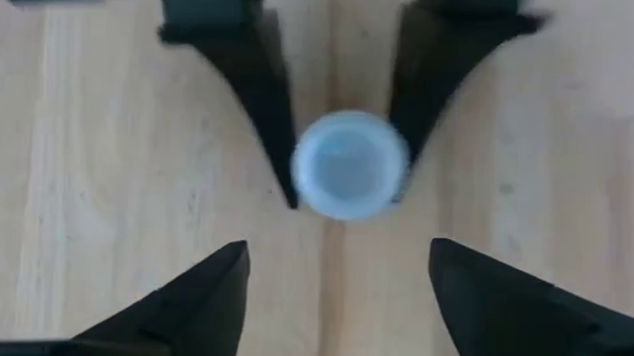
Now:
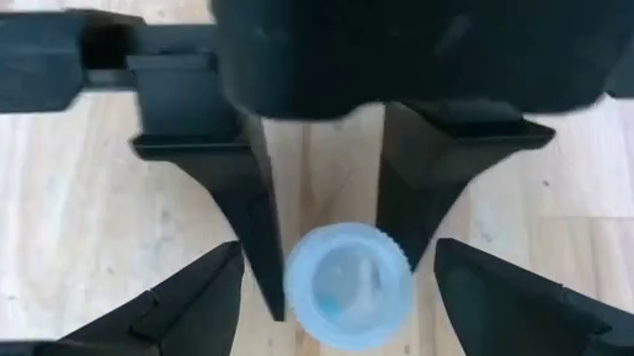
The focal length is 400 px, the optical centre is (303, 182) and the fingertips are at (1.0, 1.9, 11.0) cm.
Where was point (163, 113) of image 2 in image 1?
[182, 5]
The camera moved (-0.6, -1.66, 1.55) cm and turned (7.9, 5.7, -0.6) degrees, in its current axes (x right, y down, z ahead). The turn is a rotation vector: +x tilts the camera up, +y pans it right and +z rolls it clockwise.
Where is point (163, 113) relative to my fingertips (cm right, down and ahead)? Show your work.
Same point in image 1: (182, 5)
Lens distortion: small
Corrected for the turn = (182, 5) rotated by (-7.9, -5.7, 0.6) degrees = (146, 61)
Parallax in y = 61 - 113 = -52 px
Pixels from centre = 61 - 182 = -121 px
Depth = (focal length · move down - pixels from centre · move ahead) / parallax = (400 · (-1.66) - (-121) · 1.55) / (-52) = (-664 - (-187.55)) / (-52) = -476.45 / (-52) = 9.2 cm
Right of the camera = (x - centre x) · depth / focal length = (163 - 303) · 9.2 / 400 = -3.2 cm
Down from the camera = (y - centre y) · depth / focal length = (113 - 182) · 9.2 / 400 = -1.6 cm
Offset = (right, down, depth) - fingertips = (-3.2, -1.6, 9.2) - (1.0, 1.9, 11.0) = (-4.2, -3.5, -1.8) cm
Would closing now pinch that exact spot? no
